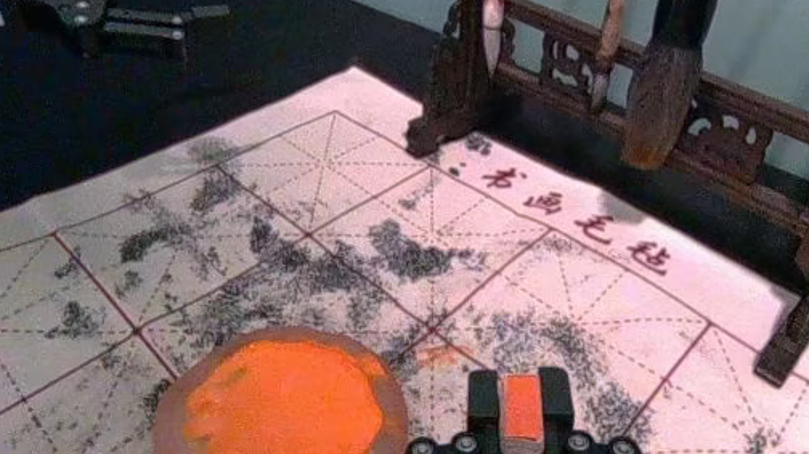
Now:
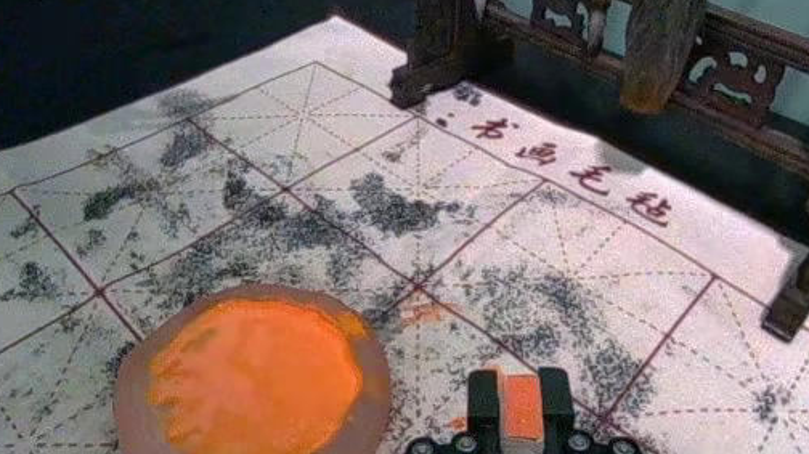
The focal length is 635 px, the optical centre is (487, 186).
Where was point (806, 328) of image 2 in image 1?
[795, 374]
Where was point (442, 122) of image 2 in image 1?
[454, 171]
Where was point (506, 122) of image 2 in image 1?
[515, 172]
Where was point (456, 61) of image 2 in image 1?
[468, 113]
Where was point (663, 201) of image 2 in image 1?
[662, 250]
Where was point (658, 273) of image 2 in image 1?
[657, 319]
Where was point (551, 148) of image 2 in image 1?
[557, 198]
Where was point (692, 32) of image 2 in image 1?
[688, 98]
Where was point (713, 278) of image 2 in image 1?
[708, 325]
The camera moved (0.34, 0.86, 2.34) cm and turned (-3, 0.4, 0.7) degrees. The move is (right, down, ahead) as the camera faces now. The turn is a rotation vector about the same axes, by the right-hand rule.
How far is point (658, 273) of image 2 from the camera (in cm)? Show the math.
Match in image 1: (657, 319)
Lens distortion: small
With the camera's turn undone = (657, 319) rotated by (3, -0.4, -0.7) degrees = (652, 282)
Disparity in y = 282 - 273 = 9 px, too small to triangulate
Estimated depth ~ 29.6 cm
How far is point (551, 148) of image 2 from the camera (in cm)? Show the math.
Match in image 1: (557, 198)
Lens distortion: small
With the camera's turn undone = (557, 198) rotated by (3, -0.4, -0.7) degrees = (552, 164)
Disparity in y = 164 - 148 = 16 px
Pixels from centre = 164 - 186 = -22 px
Depth = (focal length * move down - pixels from centre * move ahead) / disparity = (635 * 0.86 - (-22) * 2.34) / 16 = (546.1 - (-51.48)) / 16 = 597.58 / 16 = 37.3 cm
